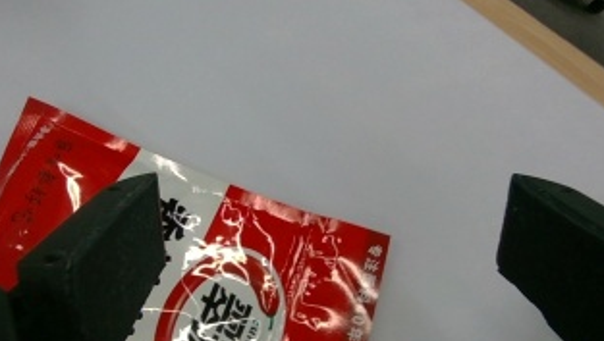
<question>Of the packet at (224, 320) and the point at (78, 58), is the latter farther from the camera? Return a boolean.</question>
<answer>true</answer>
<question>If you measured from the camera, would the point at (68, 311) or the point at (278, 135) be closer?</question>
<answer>The point at (68, 311) is nearer the lens.</answer>
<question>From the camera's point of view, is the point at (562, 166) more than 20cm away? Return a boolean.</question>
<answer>true</answer>
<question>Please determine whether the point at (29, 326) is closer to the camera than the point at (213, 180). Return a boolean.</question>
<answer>true</answer>
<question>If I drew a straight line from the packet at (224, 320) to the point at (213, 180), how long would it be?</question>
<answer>Close to 8.3cm.</answer>
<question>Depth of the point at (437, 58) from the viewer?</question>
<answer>Depth: 35.6cm.</answer>
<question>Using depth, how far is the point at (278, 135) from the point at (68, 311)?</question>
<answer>About 22.8cm apart.</answer>
